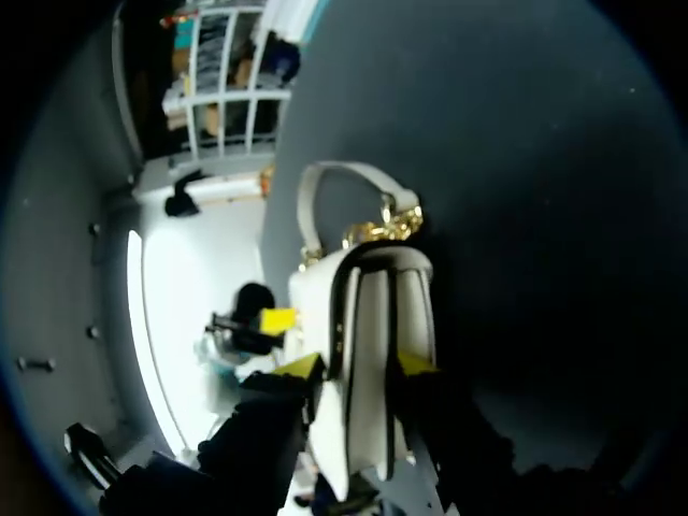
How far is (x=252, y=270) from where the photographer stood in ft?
8.775

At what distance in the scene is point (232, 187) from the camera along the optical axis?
2.870 metres

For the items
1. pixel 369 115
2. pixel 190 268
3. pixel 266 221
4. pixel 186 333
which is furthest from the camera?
pixel 190 268

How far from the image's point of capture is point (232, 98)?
192.8 centimetres

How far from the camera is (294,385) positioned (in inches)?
2.96

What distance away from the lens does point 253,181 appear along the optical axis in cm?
299.8

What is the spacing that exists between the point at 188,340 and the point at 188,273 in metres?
0.817

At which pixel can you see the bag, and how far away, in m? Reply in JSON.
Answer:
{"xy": [377, 324], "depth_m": 0.099}

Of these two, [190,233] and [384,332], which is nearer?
[384,332]

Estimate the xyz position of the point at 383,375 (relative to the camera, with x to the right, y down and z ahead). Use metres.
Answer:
(0.012, 0.048, 0.094)

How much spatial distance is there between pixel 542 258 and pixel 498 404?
0.245ft

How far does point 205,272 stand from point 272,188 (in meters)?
2.531

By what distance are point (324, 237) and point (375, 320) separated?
16.3cm

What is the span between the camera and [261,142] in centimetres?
332.0

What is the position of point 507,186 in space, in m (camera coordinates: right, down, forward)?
(0.060, -0.032, 0.071)

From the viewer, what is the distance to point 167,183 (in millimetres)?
2453

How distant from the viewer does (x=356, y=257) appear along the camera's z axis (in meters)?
0.097
